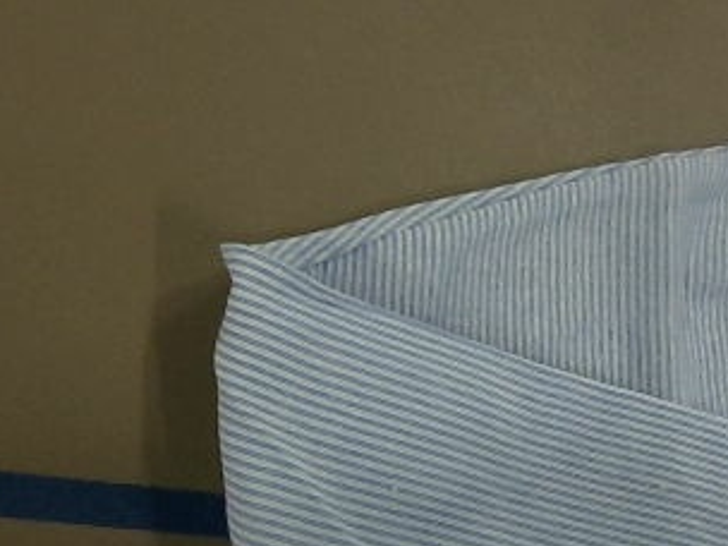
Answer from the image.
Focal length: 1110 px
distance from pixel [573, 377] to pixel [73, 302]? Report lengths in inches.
5.0 in
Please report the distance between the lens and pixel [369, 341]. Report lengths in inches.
10.5 in
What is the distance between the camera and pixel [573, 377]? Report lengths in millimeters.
286 mm
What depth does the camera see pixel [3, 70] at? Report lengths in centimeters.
26.6 cm
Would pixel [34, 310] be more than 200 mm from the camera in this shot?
yep
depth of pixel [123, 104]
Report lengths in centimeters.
27.3 cm
